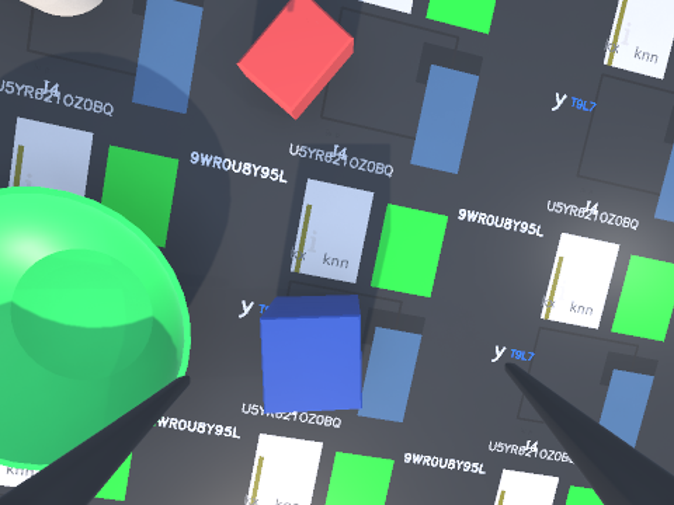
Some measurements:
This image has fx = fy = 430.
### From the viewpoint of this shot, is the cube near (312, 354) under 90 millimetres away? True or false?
False

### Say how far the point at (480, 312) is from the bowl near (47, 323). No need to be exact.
Approx. 240 millimetres

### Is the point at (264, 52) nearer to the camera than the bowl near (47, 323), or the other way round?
The point at (264, 52)

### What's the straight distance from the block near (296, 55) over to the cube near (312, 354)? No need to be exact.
Approx. 144 millimetres

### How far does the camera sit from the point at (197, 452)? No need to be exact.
Approx. 259 millimetres

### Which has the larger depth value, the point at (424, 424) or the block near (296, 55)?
The point at (424, 424)

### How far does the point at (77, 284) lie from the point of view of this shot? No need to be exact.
Approx. 245 millimetres

